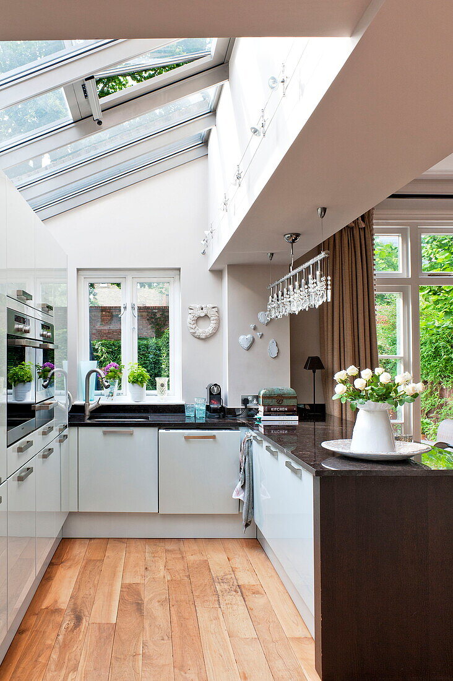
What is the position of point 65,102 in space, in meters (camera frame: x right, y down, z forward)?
(-0.88, -1.30, 3.01)

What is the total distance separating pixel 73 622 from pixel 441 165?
4219 millimetres

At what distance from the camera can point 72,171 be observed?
13.5 feet

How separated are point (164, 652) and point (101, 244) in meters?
3.32

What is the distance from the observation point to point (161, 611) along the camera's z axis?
2.80m

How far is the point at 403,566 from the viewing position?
7.12ft

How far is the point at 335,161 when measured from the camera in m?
2.19

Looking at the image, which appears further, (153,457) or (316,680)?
(153,457)

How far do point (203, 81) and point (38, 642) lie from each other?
3.19m

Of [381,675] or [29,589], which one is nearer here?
[381,675]

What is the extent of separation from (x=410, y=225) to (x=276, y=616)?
364 cm

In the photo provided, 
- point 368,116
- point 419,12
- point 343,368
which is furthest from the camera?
point 343,368

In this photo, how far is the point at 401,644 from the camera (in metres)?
2.14

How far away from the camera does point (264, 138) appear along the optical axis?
2504mm

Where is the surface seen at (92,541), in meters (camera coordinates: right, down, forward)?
(-0.96, 1.44, 3.94)

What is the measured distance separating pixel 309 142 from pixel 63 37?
89 centimetres

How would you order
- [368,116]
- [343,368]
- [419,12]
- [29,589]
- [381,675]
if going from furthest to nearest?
[343,368], [29,589], [381,675], [368,116], [419,12]

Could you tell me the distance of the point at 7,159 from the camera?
334 centimetres

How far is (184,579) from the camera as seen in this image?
3215 millimetres

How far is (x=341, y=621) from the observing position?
214 cm

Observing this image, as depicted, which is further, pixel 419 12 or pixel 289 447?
pixel 289 447

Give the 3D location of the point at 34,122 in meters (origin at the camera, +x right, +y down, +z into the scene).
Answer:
(-1.07, -1.22, 3.09)

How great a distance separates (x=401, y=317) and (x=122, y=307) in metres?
2.56
